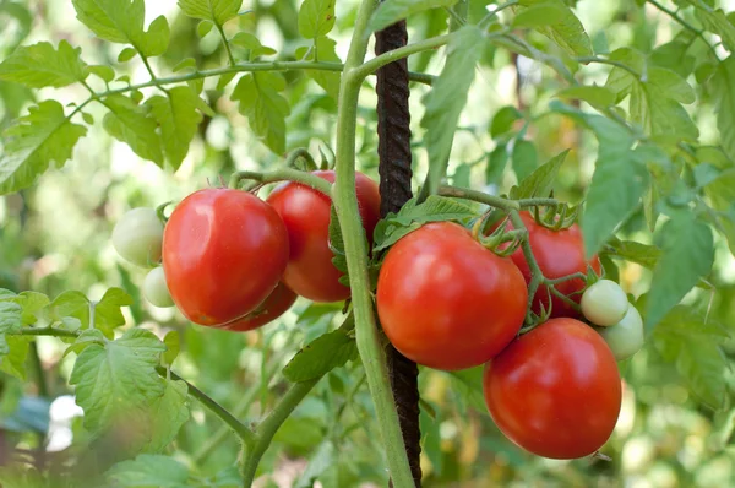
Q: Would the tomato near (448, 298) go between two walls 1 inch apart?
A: No
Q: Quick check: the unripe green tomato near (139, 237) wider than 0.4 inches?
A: Yes
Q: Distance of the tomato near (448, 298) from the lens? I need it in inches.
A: 20.2 inches
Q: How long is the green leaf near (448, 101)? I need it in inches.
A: 2.4 inches
